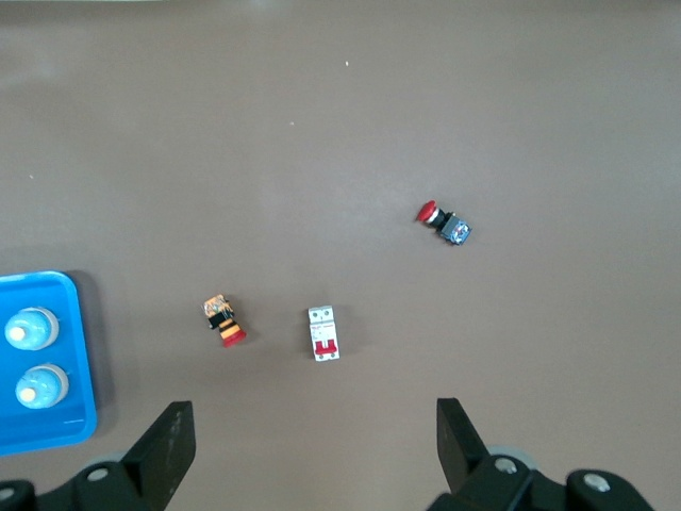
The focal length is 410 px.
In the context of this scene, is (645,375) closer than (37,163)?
No

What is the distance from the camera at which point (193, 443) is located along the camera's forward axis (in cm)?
14.6

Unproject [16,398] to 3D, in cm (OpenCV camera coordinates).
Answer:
(-50.4, 21.8, 63.0)

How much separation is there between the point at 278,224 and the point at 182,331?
22.5cm

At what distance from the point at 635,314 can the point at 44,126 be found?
3.253 feet

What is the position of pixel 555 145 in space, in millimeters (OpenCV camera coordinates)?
(345, -181, 663)

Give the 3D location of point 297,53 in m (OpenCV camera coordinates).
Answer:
(-0.071, -0.316, 0.636)

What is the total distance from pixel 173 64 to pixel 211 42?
0.219ft

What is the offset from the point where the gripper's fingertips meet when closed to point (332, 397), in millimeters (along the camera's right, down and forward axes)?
(-6, 166, 497)

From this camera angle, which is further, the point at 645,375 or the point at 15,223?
the point at 645,375

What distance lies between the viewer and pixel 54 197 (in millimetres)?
625

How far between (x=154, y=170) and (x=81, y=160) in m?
0.112

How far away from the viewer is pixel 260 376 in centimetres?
65.2

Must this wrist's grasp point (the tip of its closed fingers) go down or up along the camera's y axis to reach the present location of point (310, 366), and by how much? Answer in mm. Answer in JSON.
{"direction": "down", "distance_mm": 115}

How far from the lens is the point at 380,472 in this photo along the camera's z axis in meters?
0.670

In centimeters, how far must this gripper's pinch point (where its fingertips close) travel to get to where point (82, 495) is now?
8.5

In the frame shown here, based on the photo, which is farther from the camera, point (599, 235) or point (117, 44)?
point (599, 235)

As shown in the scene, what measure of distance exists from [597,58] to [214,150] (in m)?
0.632

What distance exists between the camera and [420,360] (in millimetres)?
666

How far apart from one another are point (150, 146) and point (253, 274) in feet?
0.827

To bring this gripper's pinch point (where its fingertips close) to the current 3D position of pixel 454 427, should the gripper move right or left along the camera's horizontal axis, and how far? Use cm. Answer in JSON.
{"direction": "right", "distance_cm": 4.5}

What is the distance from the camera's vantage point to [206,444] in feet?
2.138

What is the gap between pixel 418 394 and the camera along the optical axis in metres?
0.668

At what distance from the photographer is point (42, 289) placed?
2.047ft

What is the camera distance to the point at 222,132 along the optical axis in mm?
635
